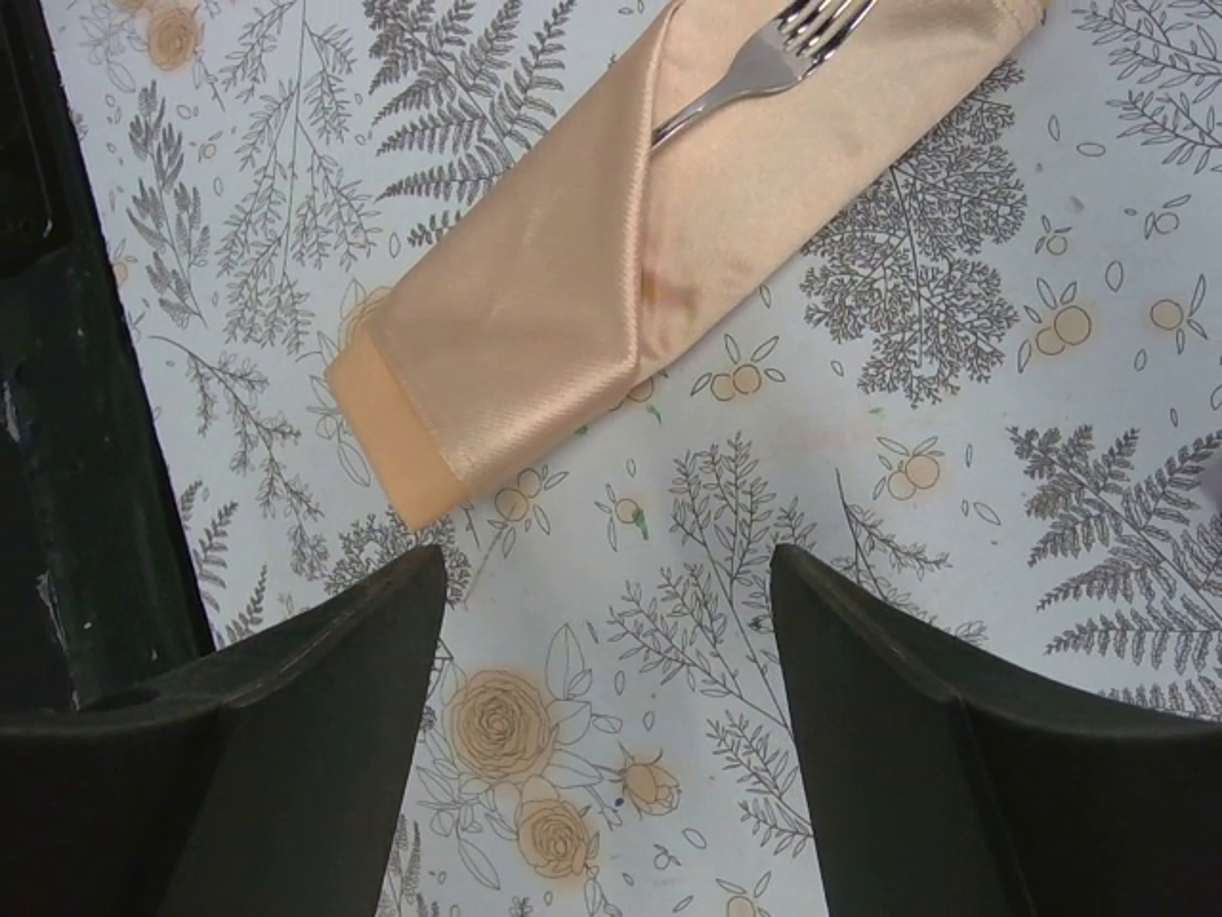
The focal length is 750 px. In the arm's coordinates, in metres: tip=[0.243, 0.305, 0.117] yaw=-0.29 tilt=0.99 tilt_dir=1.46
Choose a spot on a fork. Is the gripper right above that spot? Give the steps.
Fork: pixel (808, 33)
Where the gripper would land: (690, 553)
Gap right in the image ≈ 0.043 m
Gap up in the image ≈ 0.158 m
Image right, in the arm's axes = (cos(yaw), sin(yaw)) = (cos(-0.29), sin(-0.29)) = (0.958, -0.286)
Image up, in the arm's axes = (-sin(yaw), cos(yaw)) = (0.286, 0.958)
Move = gap right * image right + gap up * image up = 0.043 * (0.958, -0.286) + 0.158 * (0.286, 0.958) = (0.086, 0.139) m
New position = tip + move = (0.243, 0.305) + (0.086, 0.139) = (0.329, 0.444) m
Length of the move = sqrt(0.086^2 + 0.139^2) = 0.163 m
Lined up (within 0.02 m)? 0.163 >= 0.02, so no
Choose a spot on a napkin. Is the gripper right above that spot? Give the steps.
Napkin: pixel (600, 258)
Where the gripper would land: (690, 553)
Gap right in the image ≈ -0.022 m
Gap up in the image ≈ 0.092 m
Image right, in the arm's axes = (cos(yaw), sin(yaw)) = (cos(-0.29), sin(-0.29)) = (0.958, -0.286)
Image up, in the arm's axes = (-sin(yaw), cos(yaw)) = (0.286, 0.958)
Move = gap right * image right + gap up * image up = -0.022 * (0.958, -0.286) + 0.092 * (0.286, 0.958) = (0.005, 0.094) m
New position = tip + move = (0.243, 0.305) + (0.005, 0.094) = (0.248, 0.399) m
Length of the move = sqrt(0.005^2 + 0.094^2) = 0.094 m
Lined up (within 0.02 m)? 0.094 >= 0.02, so no
